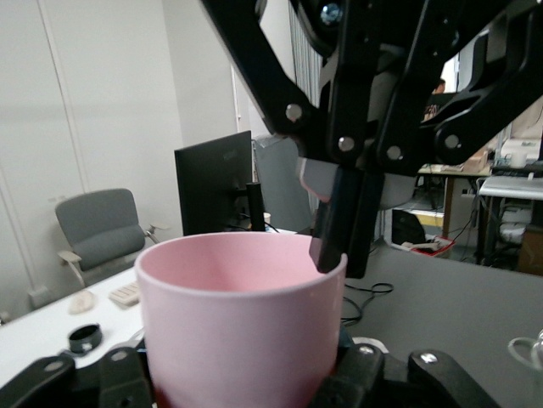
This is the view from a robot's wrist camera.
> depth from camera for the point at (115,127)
approximately 220 centimeters
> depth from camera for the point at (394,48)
approximately 11 centimeters
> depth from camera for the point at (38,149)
approximately 186 centimeters
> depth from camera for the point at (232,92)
approximately 221 centimeters
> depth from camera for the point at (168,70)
approximately 247 centimeters
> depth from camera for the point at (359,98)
approximately 11 centimeters
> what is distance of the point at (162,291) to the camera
approximately 8 centimeters
